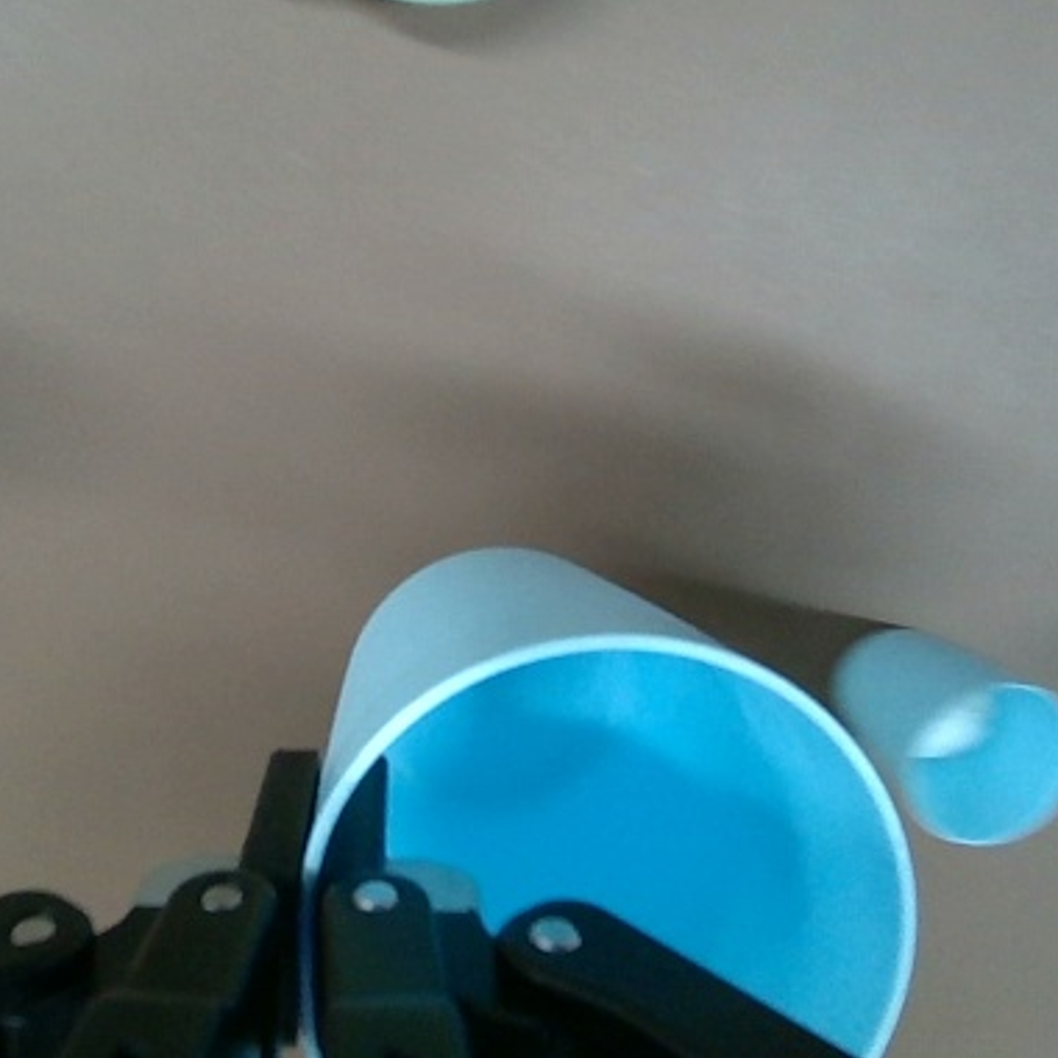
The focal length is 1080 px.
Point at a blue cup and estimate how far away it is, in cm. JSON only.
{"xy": [580, 747], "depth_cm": 21.4}
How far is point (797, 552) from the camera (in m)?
0.510
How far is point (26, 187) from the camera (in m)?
0.433
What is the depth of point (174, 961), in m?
0.103
